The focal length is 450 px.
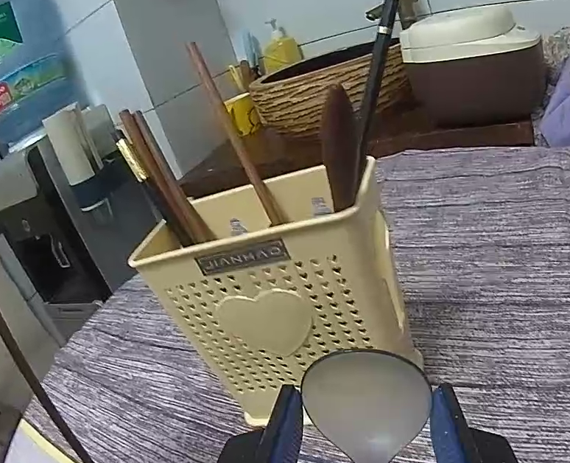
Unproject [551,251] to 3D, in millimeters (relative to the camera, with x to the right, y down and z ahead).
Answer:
(231, 13, 346)

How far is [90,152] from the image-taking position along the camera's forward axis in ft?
3.08

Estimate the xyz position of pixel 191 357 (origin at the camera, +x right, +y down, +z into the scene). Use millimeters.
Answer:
(-92, 118, 416)

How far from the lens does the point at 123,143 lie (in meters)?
0.29

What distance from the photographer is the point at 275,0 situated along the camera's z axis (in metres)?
1.17

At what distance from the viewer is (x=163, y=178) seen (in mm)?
295

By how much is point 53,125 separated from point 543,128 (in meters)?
0.95

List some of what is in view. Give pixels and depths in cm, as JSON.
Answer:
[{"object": "cream perforated utensil holder", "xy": [285, 292], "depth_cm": 23.3}, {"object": "pale translucent plastic spoon", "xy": [373, 447], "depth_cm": 11.2}]

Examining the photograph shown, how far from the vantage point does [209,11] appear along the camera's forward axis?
121.3cm

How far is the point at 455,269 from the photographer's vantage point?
380mm

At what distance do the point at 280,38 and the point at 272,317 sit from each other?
1098 millimetres

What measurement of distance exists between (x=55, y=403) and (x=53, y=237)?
66.8 cm

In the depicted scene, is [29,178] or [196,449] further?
[29,178]

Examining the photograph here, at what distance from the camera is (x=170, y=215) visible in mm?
292

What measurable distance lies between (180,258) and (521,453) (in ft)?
0.72

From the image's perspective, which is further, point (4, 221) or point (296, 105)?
point (4, 221)

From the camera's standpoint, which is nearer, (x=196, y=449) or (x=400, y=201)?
(x=196, y=449)

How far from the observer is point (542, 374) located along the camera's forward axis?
0.25 m
